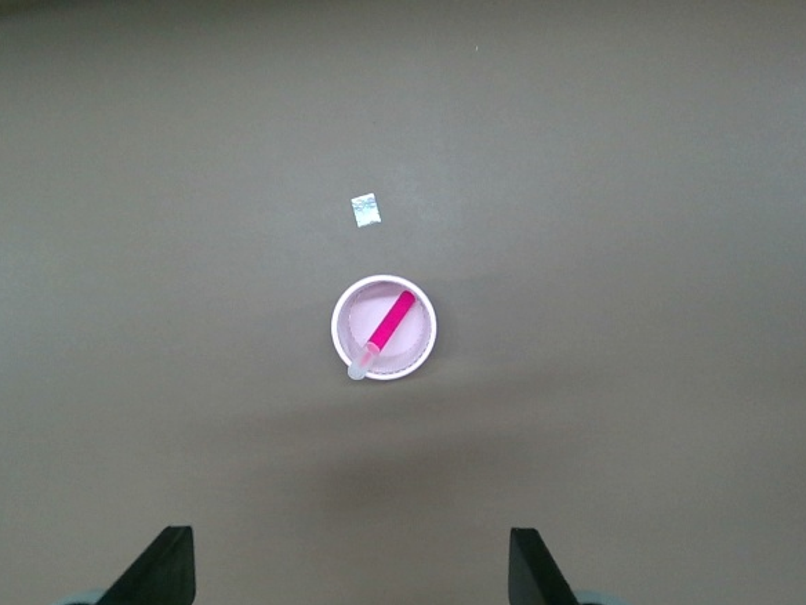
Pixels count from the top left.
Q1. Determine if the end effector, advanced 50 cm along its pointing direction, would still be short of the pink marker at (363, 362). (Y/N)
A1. N

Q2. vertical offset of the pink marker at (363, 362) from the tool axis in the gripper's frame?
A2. up: 1.1 cm

